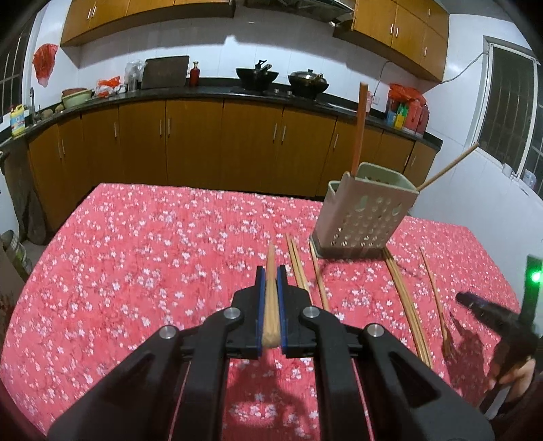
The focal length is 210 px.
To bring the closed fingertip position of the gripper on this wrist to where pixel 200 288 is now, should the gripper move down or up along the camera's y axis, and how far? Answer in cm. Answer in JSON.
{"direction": "down", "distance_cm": 4.9}

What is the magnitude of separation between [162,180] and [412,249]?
1549 millimetres

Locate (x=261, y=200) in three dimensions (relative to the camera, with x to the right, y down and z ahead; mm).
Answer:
(-19, -41, 419)

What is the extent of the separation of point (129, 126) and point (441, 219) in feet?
8.764

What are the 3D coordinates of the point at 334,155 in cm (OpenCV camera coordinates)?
(47.2, -48.5, 144.3)

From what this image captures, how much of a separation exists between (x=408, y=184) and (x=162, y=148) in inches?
56.24

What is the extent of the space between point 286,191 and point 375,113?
1314 millimetres

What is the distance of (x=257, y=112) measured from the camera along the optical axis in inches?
47.07

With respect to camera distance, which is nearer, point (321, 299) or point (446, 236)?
point (321, 299)

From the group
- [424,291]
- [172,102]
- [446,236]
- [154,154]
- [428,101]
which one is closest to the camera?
[424,291]

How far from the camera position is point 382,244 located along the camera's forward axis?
0.323 metres

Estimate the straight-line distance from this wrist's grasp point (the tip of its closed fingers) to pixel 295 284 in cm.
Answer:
15.4

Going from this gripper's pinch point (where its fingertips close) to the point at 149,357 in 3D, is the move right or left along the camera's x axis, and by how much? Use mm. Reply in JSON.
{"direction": "left", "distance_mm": 39}

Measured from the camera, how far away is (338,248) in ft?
1.027

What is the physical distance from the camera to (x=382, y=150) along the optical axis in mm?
1444

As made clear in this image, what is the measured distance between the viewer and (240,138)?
129.0 centimetres

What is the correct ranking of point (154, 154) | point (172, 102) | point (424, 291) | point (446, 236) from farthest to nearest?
point (154, 154)
point (172, 102)
point (446, 236)
point (424, 291)

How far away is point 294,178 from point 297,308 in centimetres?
150.6

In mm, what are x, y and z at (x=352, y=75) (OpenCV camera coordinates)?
(776, -1388, 1520)

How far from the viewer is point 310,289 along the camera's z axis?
26.9 cm

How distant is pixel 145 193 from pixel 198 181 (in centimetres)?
113.1

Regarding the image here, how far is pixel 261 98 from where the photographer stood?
1137 millimetres

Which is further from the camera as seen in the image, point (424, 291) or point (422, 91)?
point (422, 91)

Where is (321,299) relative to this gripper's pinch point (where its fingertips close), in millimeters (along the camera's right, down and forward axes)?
(68, 68, 126)

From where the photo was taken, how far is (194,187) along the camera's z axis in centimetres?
146.9

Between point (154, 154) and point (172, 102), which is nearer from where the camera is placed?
point (172, 102)

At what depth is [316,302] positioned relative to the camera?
254 mm
